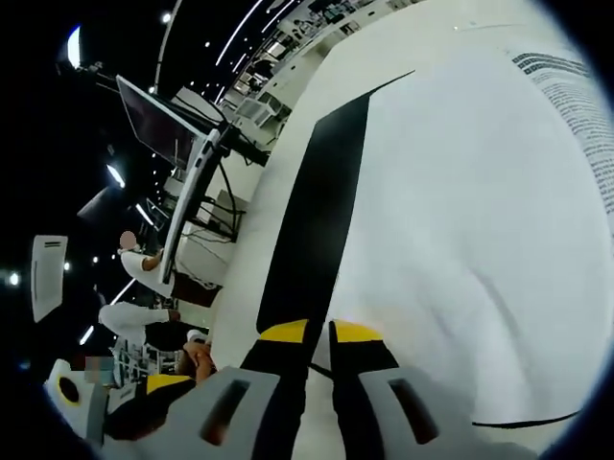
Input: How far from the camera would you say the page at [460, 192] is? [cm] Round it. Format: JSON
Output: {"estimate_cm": 9}
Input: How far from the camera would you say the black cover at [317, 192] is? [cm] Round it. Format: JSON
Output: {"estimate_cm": 22}
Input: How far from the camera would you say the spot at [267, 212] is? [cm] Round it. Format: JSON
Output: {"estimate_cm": 30}
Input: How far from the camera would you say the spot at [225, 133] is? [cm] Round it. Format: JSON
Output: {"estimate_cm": 33}
